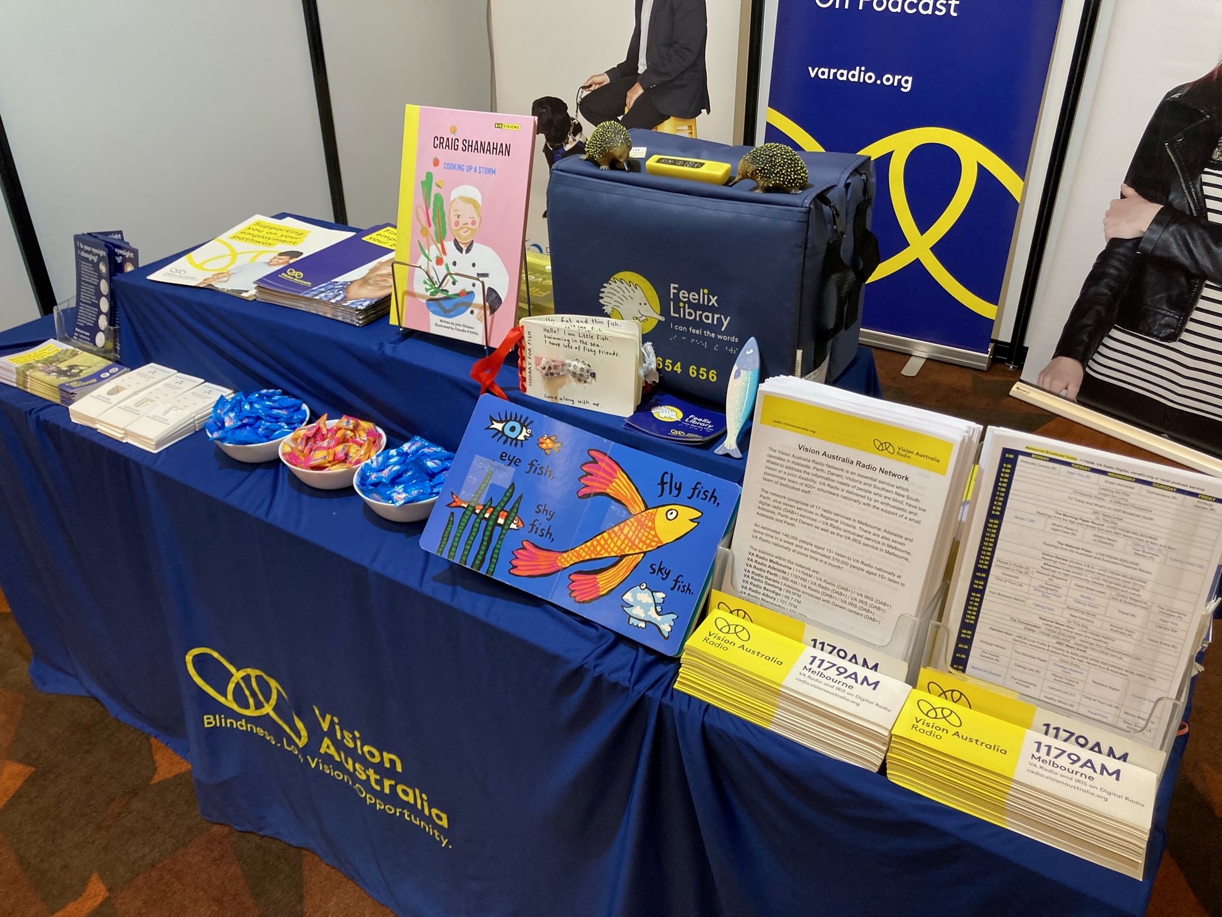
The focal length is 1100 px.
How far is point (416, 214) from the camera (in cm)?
148.5
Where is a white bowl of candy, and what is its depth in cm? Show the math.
Pixel: (336, 466)
Edge pixels: (283, 463), (385, 438)
Apparent size = sqrt((385 - 283)^2 + (463 - 438)^2) = 105 px
Actual size: about 14.2 cm
Distance = focal length * actual size / apparent size = 1100 * 14.2 / 105 = 148.8 cm
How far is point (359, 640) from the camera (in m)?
1.396
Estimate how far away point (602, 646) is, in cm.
120.1
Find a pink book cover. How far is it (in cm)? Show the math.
Pixel: (461, 222)
Edge pixels: (456, 338), (468, 113)
Apparent size = sqrt((468 - 456)^2 + (338 - 113)^2) = 225 px
Actual size: about 29.7 cm
Distance = focal length * actual size / apparent size = 1100 * 29.7 / 225 = 145.2 cm
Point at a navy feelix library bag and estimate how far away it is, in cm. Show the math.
Pixel: (716, 261)
Edge pixels: (548, 231), (863, 282)
Apparent size = sqrt((863 - 548)^2 + (282 - 231)^2) = 319 px
Actual size: about 37.1 cm
Distance = focal length * actual size / apparent size = 1100 * 37.1 / 319 = 127.9 cm
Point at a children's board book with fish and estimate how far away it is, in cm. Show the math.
Pixel: (582, 522)
Edge pixels: (450, 469), (709, 574)
Apparent size = sqrt((709 - 450)^2 + (574 - 469)^2) = 279 px
Actual size: about 31.9 cm
Distance = focal length * actual size / apparent size = 1100 * 31.9 / 279 = 125.8 cm
